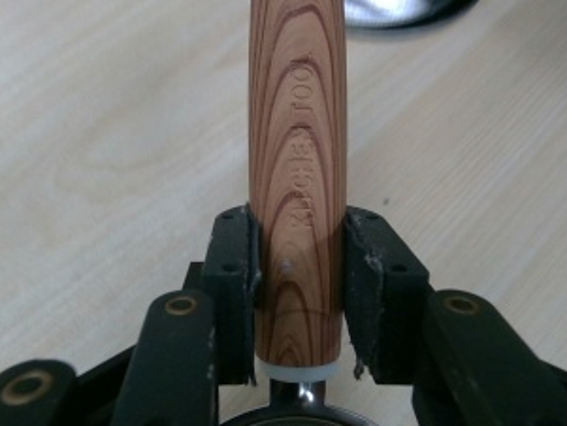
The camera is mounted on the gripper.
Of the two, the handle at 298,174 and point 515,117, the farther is point 515,117.
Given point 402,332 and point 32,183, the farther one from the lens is point 32,183.
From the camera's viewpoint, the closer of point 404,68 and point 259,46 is point 259,46.
